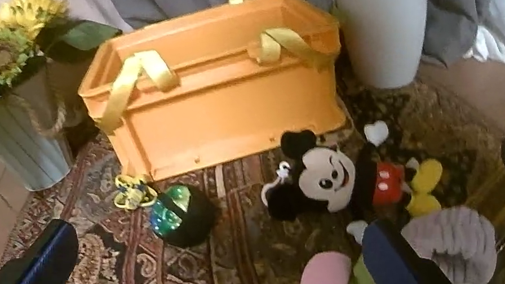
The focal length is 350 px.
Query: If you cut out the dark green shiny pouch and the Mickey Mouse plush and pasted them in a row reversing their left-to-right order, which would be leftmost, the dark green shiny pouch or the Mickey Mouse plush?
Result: the Mickey Mouse plush
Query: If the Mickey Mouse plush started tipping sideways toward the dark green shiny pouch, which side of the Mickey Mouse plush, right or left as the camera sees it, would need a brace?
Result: left
